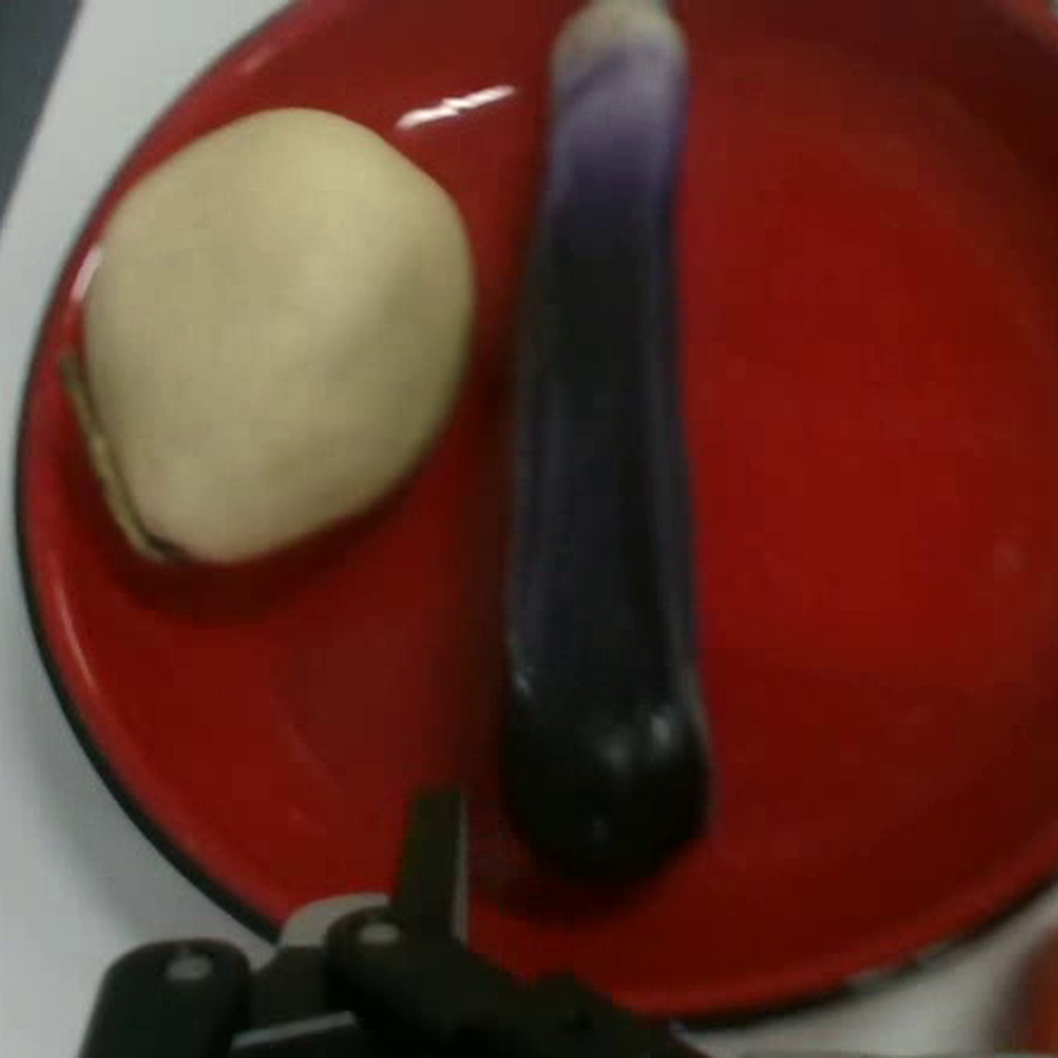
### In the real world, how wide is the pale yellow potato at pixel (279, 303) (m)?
0.073 m.

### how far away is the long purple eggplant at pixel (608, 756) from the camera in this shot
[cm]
24.9 cm.

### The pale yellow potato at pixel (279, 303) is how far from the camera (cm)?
26.1 cm.

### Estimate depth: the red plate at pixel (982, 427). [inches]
11.6 in.

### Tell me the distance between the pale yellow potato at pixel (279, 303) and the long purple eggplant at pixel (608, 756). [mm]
100 mm.

